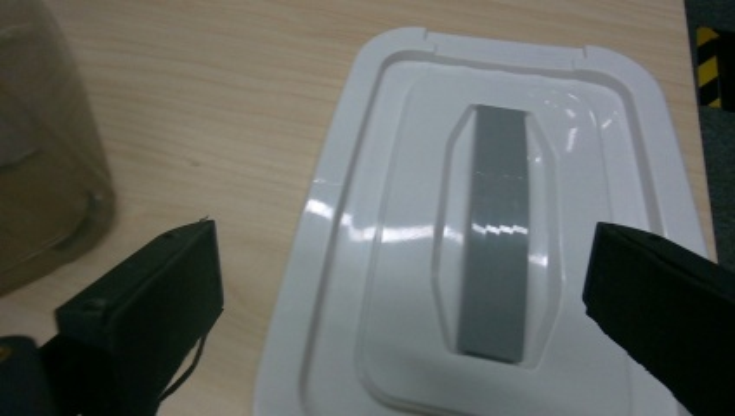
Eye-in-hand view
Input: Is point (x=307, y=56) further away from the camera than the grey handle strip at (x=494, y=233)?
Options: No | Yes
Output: Yes
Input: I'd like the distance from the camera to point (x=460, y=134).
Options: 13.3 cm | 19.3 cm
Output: 19.3 cm
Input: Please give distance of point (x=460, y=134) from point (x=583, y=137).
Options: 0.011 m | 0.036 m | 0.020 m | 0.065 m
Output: 0.065 m
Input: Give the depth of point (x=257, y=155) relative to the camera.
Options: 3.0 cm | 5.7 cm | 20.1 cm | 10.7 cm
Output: 20.1 cm
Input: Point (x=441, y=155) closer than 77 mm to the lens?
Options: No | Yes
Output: No
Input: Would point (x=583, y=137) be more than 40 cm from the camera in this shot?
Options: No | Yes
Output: No
